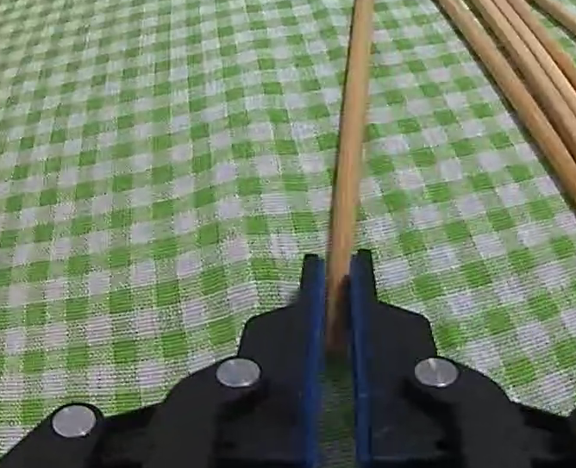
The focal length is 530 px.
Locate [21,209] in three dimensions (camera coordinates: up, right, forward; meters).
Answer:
(0.005, -0.088, 0.161)

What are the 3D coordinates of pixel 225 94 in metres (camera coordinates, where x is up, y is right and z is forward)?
(0.049, -0.023, 0.183)

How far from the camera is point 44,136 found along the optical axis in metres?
0.18

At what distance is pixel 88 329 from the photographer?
0.438 feet

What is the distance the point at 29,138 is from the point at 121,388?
0.352 ft

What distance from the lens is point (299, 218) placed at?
148 mm

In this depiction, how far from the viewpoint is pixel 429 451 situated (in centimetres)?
7.1

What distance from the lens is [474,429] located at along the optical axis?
0.224ft

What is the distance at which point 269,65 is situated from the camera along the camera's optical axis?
190 mm

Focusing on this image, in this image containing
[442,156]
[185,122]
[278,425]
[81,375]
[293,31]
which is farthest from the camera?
[293,31]

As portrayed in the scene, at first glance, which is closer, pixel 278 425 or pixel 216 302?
pixel 278 425

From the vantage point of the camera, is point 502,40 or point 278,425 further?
point 502,40

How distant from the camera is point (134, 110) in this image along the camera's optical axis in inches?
7.20

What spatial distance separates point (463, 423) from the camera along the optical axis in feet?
0.23

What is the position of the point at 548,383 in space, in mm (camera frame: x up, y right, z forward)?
(-38, 60, 112)

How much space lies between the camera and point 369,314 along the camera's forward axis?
3.93 inches

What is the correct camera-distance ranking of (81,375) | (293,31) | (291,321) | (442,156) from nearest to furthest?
1. (291,321)
2. (81,375)
3. (442,156)
4. (293,31)

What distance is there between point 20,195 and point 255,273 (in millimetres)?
89

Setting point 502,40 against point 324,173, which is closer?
point 324,173

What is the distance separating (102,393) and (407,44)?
160mm

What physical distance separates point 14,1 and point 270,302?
0.24m

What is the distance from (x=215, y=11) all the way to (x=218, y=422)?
19.0cm
